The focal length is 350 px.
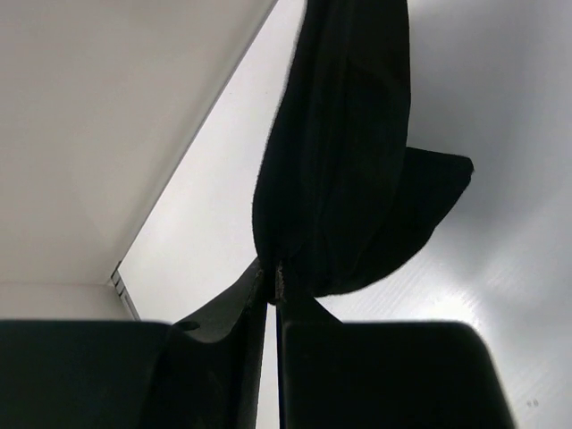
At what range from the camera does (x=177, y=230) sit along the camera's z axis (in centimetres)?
64.5

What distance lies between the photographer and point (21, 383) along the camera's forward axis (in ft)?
0.10

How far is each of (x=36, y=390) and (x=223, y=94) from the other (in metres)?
0.66

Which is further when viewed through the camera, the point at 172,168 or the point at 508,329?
the point at 172,168

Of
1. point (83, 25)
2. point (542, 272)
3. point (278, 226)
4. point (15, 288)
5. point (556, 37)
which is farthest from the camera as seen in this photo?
point (15, 288)

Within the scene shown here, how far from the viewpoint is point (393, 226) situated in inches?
14.80

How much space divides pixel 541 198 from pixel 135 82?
564mm

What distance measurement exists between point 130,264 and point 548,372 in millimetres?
685

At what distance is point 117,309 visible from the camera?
2.407 ft

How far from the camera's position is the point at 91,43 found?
484 mm

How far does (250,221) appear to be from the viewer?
543 millimetres

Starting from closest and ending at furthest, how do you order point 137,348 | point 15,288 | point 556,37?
point 137,348
point 556,37
point 15,288

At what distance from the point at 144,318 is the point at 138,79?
1.386 ft

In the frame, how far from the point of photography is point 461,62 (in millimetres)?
397

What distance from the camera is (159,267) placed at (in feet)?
2.15

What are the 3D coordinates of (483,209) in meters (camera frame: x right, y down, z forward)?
(0.201, -0.008, 0.356)

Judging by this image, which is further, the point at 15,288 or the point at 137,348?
the point at 15,288

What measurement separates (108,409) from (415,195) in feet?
1.27

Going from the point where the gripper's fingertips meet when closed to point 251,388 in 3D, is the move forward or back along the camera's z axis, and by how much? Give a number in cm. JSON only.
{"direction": "back", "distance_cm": 7.4}

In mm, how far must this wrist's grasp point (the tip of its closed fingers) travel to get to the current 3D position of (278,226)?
15

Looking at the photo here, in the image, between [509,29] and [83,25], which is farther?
[83,25]

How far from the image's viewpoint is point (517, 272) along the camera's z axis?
1.080 feet

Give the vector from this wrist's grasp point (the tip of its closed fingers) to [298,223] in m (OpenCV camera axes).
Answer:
(0.012, -0.014, 0.016)

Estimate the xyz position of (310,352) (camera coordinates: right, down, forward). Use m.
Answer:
(0.002, 0.012, 0.032)

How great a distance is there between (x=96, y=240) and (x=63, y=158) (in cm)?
19.1

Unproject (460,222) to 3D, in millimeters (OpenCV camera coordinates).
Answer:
(183, 5, 366)

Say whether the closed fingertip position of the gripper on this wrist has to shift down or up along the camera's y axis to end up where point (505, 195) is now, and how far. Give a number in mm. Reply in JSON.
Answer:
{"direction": "up", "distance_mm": 39}
